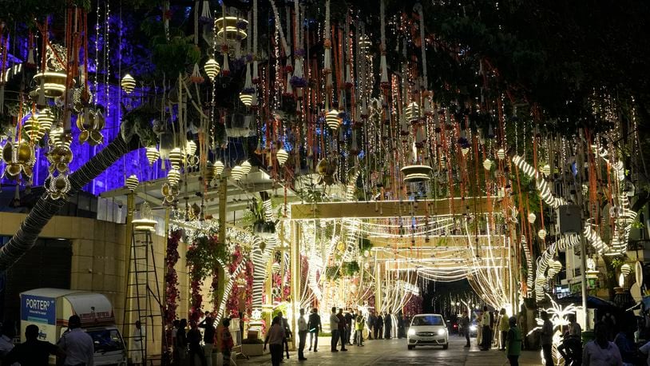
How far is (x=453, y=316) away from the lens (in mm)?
64812

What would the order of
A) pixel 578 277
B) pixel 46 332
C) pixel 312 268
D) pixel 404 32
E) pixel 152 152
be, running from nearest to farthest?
pixel 404 32 < pixel 152 152 < pixel 46 332 < pixel 312 268 < pixel 578 277

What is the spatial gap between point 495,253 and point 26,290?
17.8 metres

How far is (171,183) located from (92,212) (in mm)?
9408

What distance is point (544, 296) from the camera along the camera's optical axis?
2370 cm

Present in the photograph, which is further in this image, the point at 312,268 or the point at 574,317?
the point at 312,268

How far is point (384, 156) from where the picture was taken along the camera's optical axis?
78.8ft

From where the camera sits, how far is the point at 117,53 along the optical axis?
1672 cm

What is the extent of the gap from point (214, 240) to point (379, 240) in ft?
45.6

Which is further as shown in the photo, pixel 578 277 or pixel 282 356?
pixel 578 277

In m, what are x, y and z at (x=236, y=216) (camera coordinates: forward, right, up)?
(27.97, -3.23, -1.21)

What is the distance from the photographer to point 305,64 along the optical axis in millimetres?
13445

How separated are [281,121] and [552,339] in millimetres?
7394

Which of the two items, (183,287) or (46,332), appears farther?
(183,287)

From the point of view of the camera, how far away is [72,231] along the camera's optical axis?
61.1 ft

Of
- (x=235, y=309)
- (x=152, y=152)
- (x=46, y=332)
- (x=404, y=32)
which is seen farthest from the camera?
(x=235, y=309)

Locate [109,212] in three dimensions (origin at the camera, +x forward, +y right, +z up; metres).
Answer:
(21.88, -6.17, -0.84)

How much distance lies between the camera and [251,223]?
83.7 feet

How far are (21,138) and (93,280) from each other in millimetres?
6711

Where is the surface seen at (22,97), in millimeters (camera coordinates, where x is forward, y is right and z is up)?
(11961, -4735, 1345)

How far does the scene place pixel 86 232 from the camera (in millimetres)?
18797

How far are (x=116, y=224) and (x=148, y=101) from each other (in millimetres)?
8337

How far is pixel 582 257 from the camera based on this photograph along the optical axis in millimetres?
14070
